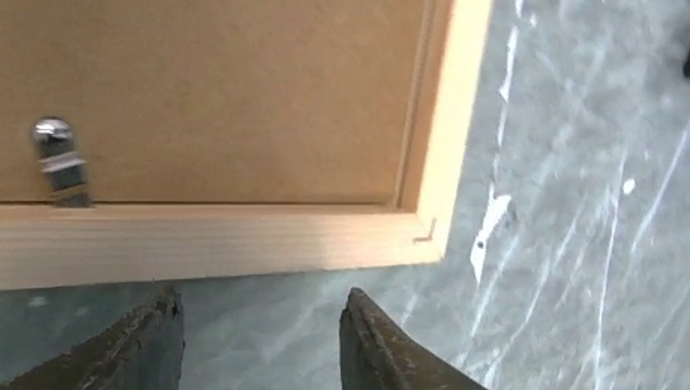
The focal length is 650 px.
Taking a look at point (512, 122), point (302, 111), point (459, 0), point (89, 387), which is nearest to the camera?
point (89, 387)

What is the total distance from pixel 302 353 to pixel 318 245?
0.039 m

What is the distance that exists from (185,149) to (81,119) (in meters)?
0.025

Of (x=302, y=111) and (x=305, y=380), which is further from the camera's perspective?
(x=305, y=380)

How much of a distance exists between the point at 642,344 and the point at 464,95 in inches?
7.65

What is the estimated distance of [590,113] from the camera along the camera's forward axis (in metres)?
0.253

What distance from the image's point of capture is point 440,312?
8.98 inches

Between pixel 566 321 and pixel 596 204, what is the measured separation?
50 millimetres

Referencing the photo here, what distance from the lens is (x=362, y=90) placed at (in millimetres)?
174

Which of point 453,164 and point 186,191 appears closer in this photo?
point 186,191

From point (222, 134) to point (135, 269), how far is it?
38 millimetres

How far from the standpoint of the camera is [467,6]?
0.617ft

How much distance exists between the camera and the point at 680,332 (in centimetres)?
34.2

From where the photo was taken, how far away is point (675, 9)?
10.65 inches

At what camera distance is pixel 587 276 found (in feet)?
0.910

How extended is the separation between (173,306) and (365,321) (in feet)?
0.131

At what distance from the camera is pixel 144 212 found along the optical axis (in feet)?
0.477

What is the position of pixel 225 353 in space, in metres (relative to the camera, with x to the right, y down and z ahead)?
(-0.034, 0.044, 0.178)

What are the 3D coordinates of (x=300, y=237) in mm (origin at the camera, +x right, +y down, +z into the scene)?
(-12, 11, 171)

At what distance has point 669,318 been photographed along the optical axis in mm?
331

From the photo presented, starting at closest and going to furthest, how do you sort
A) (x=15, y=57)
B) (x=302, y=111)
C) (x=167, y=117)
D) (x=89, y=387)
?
1. (x=89, y=387)
2. (x=15, y=57)
3. (x=167, y=117)
4. (x=302, y=111)

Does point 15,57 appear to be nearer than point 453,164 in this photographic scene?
Yes

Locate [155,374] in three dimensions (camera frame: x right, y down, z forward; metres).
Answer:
(-0.032, 0.030, 0.106)
